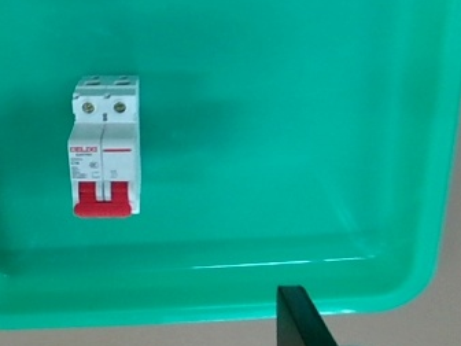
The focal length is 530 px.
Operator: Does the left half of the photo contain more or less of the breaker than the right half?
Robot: more
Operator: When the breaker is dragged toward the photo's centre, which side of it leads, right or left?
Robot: right
